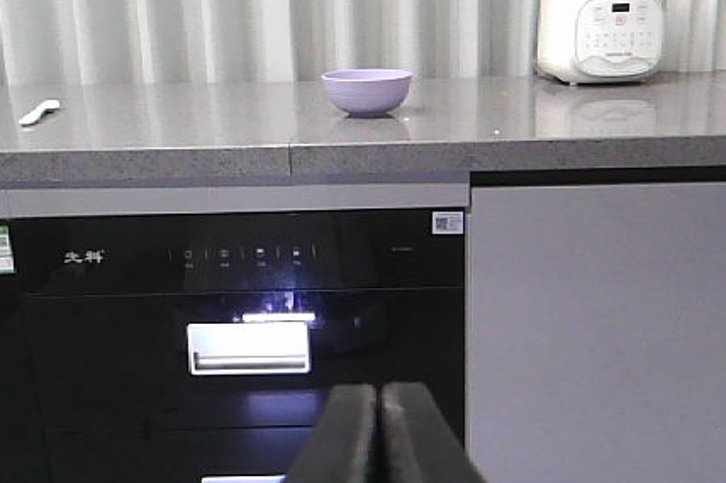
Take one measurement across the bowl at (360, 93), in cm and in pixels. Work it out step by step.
True size ≈ 11.8 cm
Edges: (326, 93), (406, 93)
Apparent size = 406 - 326 = 80 px
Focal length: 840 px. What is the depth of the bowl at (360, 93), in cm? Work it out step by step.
Depth = focal length · true size / apparent size = 840 · 11.8 / 80 = 123.9 cm
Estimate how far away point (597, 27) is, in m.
1.416
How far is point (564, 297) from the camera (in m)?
1.125
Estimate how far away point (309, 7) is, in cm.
163.8
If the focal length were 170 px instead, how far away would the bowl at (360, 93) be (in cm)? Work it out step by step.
Depth = focal length · true size / apparent size = 170 · 11.8 / 80 = 25.1 cm
